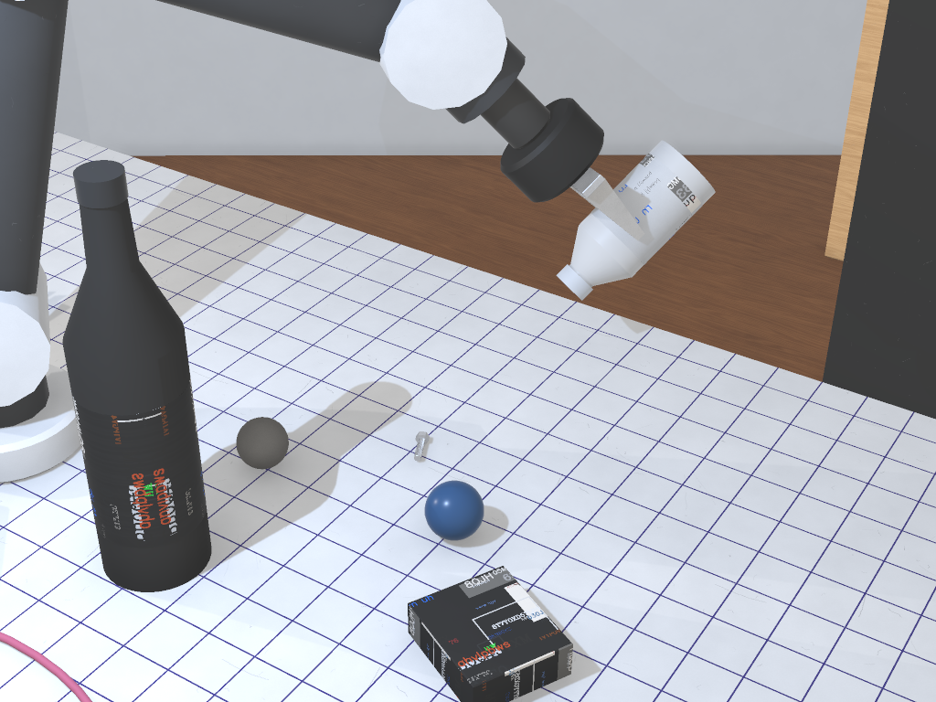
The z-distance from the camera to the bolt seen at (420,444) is 110 centimeters.
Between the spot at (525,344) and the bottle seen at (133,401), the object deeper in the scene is the spot at (525,344).
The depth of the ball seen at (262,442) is 106 centimeters.
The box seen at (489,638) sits 90 centimeters from the camera.
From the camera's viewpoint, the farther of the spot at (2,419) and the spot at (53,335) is the spot at (53,335).
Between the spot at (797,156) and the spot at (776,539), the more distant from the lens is the spot at (797,156).
